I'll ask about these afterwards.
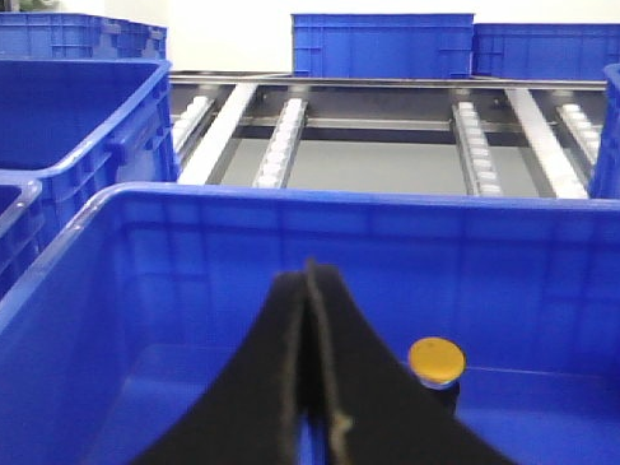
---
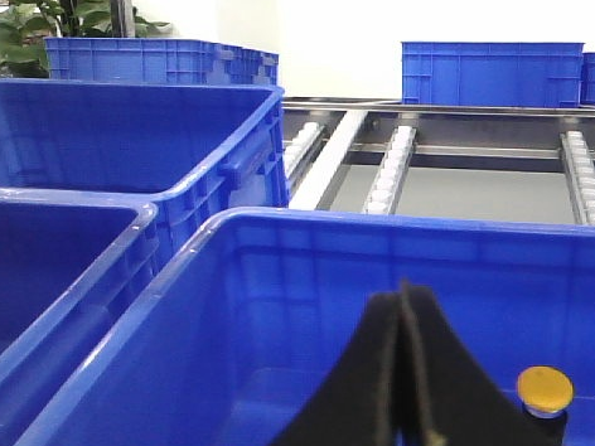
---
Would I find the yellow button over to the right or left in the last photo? right
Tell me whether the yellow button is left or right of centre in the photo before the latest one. right
